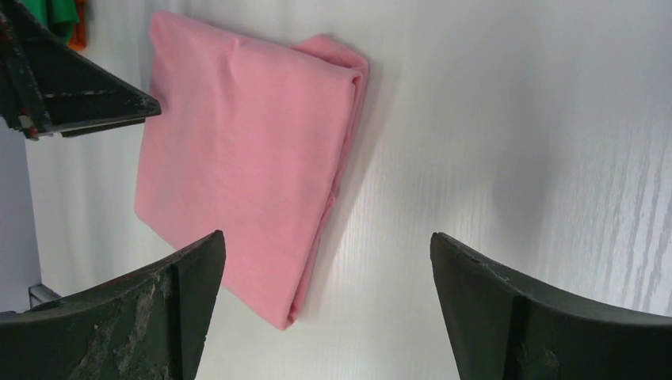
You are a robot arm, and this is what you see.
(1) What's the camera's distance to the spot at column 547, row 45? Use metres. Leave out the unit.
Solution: 0.173
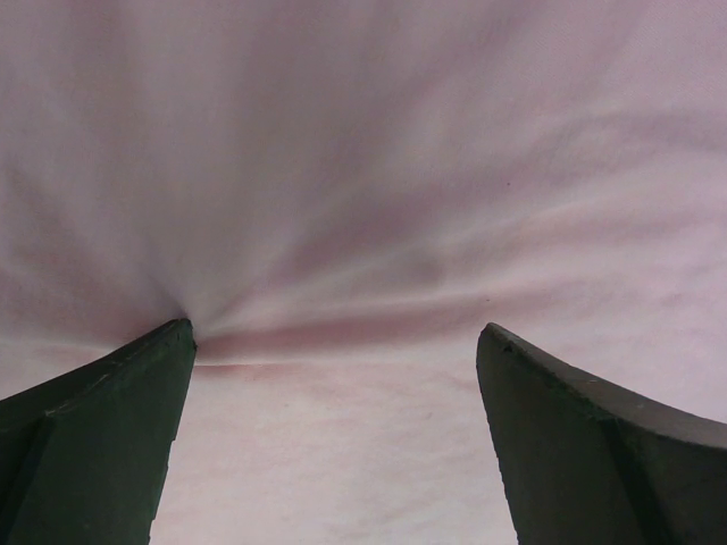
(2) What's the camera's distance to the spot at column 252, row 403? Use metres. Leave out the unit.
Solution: 0.173
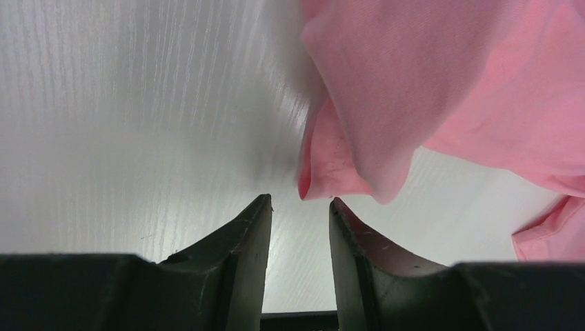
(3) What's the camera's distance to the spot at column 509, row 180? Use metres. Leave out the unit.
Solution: 0.210
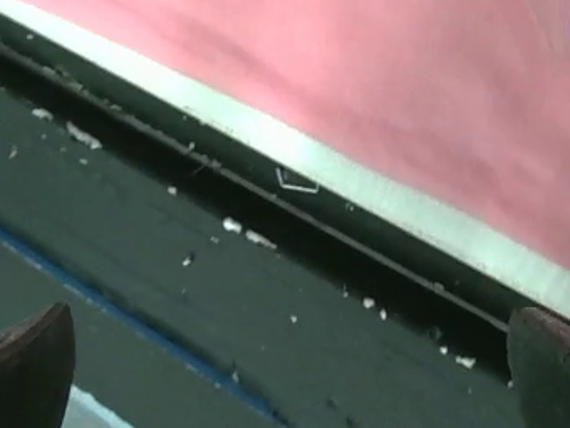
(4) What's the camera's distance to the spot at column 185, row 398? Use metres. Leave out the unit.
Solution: 0.260
